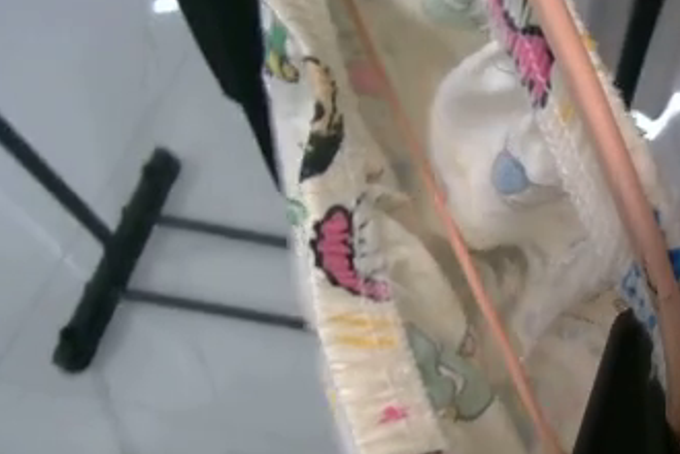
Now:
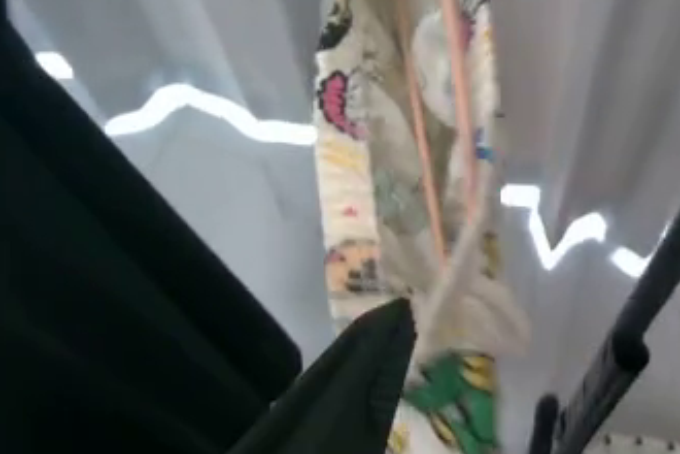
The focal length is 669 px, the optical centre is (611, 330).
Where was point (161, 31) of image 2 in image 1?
out of view
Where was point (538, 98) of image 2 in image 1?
out of view
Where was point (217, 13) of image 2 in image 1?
out of view
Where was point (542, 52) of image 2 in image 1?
out of view
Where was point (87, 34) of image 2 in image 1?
out of view
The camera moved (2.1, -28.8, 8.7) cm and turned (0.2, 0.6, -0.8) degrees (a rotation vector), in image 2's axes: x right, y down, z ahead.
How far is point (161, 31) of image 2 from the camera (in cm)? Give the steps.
In image 1: out of view, so can't triangulate
Estimated depth ~ 109.4 cm
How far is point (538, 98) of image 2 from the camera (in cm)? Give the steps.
In image 1: out of view, so can't triangulate
Estimated depth ~ 112.1 cm
